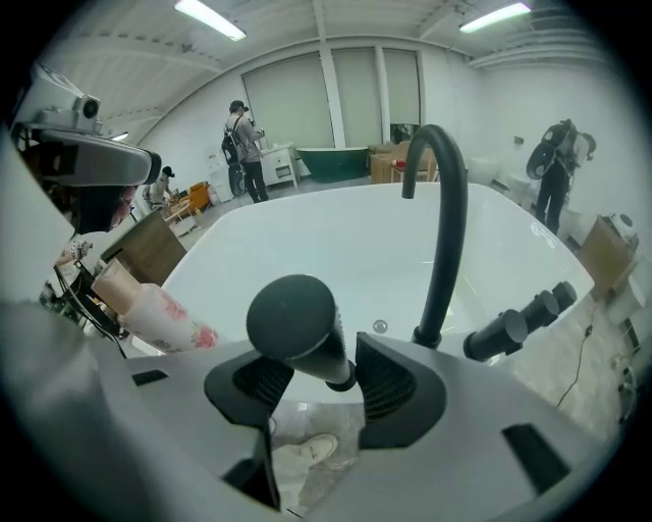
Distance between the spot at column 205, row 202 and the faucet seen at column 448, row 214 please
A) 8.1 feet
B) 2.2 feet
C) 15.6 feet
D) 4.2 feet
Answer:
C
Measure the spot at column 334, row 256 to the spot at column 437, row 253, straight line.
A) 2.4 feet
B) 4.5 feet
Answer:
A
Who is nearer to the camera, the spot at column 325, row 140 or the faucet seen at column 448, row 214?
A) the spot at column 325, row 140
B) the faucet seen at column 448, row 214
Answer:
B
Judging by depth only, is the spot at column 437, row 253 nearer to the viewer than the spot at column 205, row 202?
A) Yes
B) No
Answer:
A
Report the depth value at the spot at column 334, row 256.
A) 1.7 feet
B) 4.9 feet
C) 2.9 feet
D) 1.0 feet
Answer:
C
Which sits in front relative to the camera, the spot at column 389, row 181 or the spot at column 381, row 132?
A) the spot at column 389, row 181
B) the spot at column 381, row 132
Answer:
A
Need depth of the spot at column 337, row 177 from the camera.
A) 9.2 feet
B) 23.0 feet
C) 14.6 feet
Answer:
A
